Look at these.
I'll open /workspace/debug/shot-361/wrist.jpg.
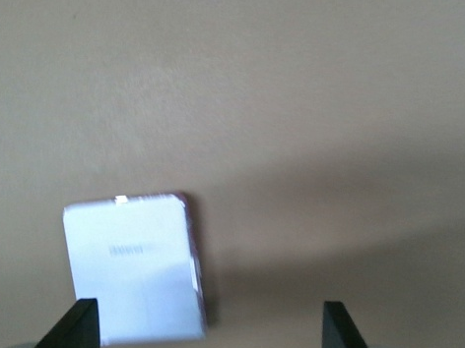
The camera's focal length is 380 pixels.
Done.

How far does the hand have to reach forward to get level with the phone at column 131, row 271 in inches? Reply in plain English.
Looking down the gripper's axis, the fingertips are behind the phone at column 131, row 271 by 2.4 inches.
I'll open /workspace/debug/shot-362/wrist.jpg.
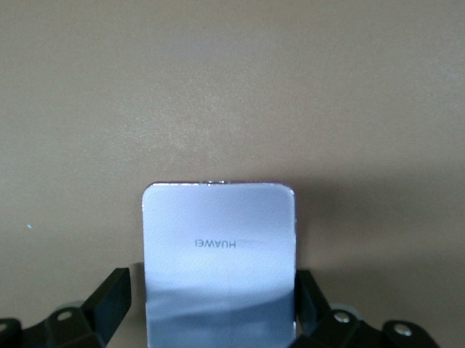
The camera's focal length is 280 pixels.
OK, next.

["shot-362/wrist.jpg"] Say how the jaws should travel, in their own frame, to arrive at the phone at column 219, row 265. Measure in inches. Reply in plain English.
The three-part move needed to put the fingertips on the phone at column 219, row 265 is 0.1 inches right, 0.8 inches up and 1.1 inches back.
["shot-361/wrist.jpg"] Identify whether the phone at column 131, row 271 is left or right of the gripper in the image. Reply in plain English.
To line up with the phone at column 131, row 271, the gripper must shift left.
